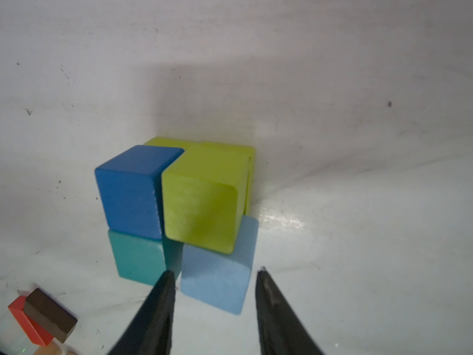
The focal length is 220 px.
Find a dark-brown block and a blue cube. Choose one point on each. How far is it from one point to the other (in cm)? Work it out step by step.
Dark-brown block: pixel (41, 308), depth ≈ 24.5 cm
Blue cube: pixel (128, 177), depth ≈ 9.0 cm
Gap in the image plane ≈ 21.8 cm
Depth gap = 24.5 − 9.0 = 15.5 cm
Straight-line distance = √(gap in the image plane² + depth gap²) = √(21.8² + 15.5²) = 26.7 cm
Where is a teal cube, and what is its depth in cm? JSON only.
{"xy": [143, 256], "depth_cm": 10.5}
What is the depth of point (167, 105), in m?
0.121
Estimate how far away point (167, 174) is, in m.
0.084
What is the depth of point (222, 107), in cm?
11.2
